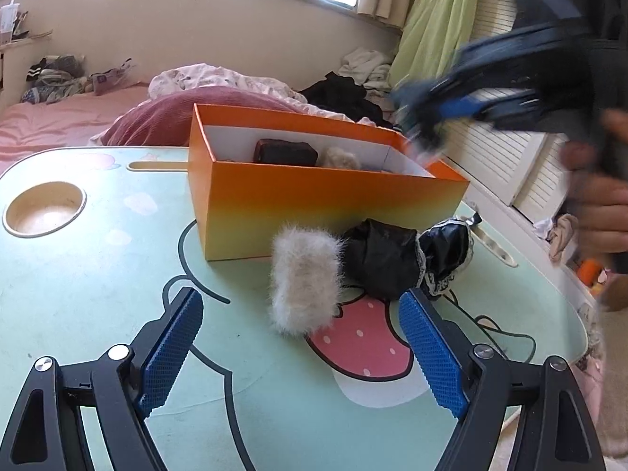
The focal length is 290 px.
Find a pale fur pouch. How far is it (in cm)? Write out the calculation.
Location: (304, 255)
Opposite edges: (304, 334), (308, 229)
Size in the image = sqrt((308 - 304)^2 + (334 - 229)^2) = 105 px
Real size ≈ 5.3 cm
Distance = focal length * real size / size in the image = 290 * 5.3 / 105 = 14.6 cm
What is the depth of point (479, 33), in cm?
88.3
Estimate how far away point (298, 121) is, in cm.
28.1
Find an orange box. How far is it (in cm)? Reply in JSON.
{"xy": [244, 202], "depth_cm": 16.3}
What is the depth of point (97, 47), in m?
0.94
